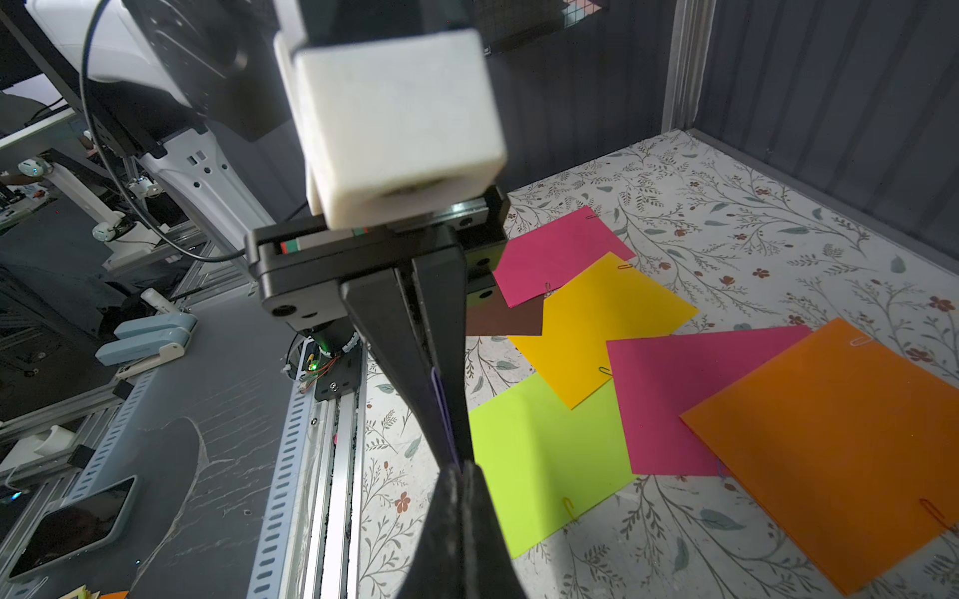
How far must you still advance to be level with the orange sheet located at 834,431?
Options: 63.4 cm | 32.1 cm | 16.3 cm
16.3 cm
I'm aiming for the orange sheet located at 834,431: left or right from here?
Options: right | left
right
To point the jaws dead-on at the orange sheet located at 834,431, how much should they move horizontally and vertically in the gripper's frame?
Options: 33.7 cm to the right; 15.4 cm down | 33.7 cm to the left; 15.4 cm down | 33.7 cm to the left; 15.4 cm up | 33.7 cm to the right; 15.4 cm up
33.7 cm to the right; 15.4 cm down
